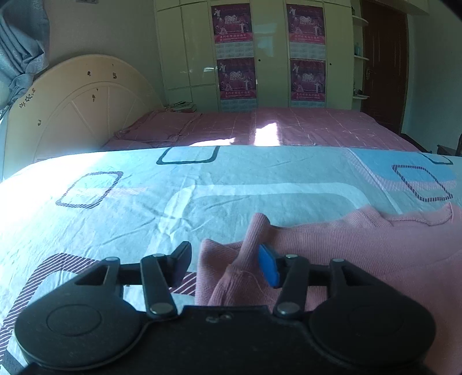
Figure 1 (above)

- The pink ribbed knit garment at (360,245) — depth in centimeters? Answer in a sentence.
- The range from the camera to the pink ribbed knit garment at (360,245) is 17.0 cm.
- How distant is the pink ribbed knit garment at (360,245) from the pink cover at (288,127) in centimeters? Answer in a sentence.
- Going straight from the pink cover at (288,127) to the pink ribbed knit garment at (360,245) covers 108.6 cm.
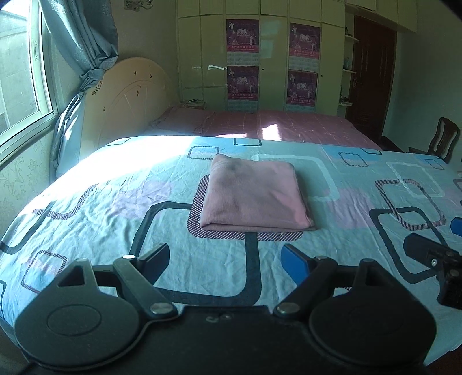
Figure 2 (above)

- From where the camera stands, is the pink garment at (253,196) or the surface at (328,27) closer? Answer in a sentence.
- Comparing the pink garment at (253,196) and the surface at (328,27), the smaller distance from the camera belongs to the pink garment at (253,196).
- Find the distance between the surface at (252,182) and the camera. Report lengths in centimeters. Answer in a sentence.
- The distance between the camera and the surface at (252,182) comes out to 55.8 cm.
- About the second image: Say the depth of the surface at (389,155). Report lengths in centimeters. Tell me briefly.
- The depth of the surface at (389,155) is 79.7 cm.
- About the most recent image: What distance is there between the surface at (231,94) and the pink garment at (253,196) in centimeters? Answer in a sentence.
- The distance from the surface at (231,94) to the pink garment at (253,196) is 239.6 cm.
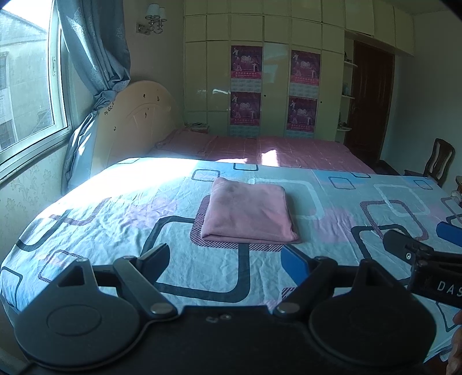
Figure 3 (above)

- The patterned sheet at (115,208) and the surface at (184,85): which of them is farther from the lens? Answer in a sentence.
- Of the patterned sheet at (115,208) and the surface at (184,85), the one sitting further away is the surface at (184,85).
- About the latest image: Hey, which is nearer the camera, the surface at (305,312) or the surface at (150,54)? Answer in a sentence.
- Between the surface at (305,312) and the surface at (150,54), the one more in the foreground is the surface at (305,312).
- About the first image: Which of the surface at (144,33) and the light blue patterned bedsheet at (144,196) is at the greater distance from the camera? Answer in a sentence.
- From the camera's viewpoint, the farther of the surface at (144,33) and the light blue patterned bedsheet at (144,196) is the surface at (144,33).
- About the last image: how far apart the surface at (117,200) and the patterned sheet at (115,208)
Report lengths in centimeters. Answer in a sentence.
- The direct distance between the surface at (117,200) and the patterned sheet at (115,208) works out to 4.4 cm.
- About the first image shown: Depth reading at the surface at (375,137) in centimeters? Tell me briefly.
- The camera depth at the surface at (375,137) is 95.1 cm.
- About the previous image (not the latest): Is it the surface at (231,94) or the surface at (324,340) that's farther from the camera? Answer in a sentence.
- Depth comparison of the surface at (231,94) and the surface at (324,340): the farther is the surface at (231,94).
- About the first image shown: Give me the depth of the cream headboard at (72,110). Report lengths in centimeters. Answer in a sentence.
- The distance from the camera to the cream headboard at (72,110) is 87.5 cm.
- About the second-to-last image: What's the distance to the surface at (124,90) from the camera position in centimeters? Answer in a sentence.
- From where the picture was taken, the surface at (124,90) is about 125.0 cm away.
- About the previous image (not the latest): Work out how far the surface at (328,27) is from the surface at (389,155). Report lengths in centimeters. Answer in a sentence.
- The 3D distance between the surface at (328,27) and the surface at (389,155) comes to 218.0 cm.
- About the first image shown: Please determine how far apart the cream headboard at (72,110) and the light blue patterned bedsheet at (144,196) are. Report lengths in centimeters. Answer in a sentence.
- The straight-line distance between the cream headboard at (72,110) and the light blue patterned bedsheet at (144,196) is 104.6 cm.
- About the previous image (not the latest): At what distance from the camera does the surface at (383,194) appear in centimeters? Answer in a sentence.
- From the lens, the surface at (383,194) is about 56.8 cm away.
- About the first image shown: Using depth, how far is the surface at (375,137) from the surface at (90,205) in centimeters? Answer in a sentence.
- The actual distance between the surface at (375,137) and the surface at (90,205) is close to 127.7 cm.
